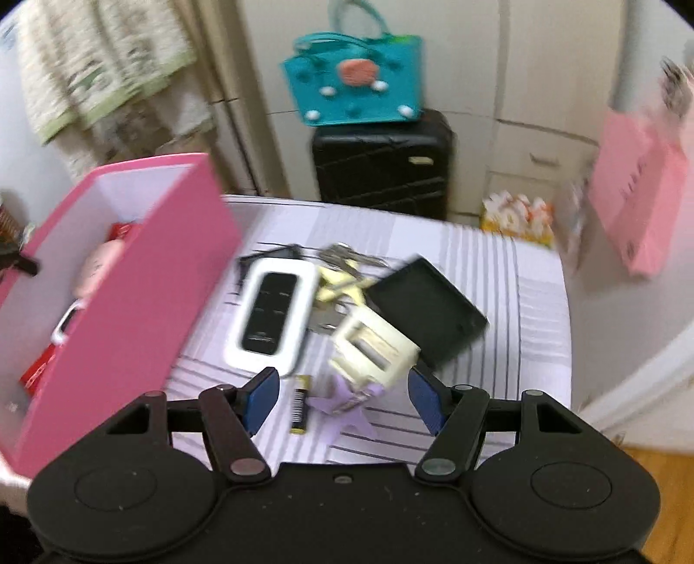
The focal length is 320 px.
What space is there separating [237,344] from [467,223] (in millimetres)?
1066

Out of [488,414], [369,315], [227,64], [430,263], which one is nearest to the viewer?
[488,414]

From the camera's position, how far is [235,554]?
0.035 metres

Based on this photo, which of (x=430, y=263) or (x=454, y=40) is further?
(x=454, y=40)

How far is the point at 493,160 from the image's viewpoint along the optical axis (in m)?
0.865

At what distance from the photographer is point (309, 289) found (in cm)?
25.5

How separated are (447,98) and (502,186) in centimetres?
35.6

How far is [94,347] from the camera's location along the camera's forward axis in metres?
0.166

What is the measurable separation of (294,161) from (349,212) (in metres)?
0.840

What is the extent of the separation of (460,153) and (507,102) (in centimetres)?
23.4

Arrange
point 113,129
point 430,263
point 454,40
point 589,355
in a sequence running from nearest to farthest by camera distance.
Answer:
point 430,263 → point 454,40 → point 589,355 → point 113,129

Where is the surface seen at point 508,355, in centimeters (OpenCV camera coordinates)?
(12.9, 4.2, 22.7)

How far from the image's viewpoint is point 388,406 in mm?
216

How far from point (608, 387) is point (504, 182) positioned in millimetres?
704

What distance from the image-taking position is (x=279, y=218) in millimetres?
342

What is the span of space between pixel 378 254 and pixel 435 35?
73.6 cm

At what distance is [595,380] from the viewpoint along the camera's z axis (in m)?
0.635

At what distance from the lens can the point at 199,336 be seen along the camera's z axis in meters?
0.269

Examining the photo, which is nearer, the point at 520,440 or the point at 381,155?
the point at 520,440

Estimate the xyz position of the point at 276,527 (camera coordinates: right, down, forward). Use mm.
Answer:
(-11, 36, 42)

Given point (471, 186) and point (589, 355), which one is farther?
point (471, 186)

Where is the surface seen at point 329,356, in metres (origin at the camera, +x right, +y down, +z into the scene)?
(-0.010, 0.042, 0.244)

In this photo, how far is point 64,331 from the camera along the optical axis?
0.856ft
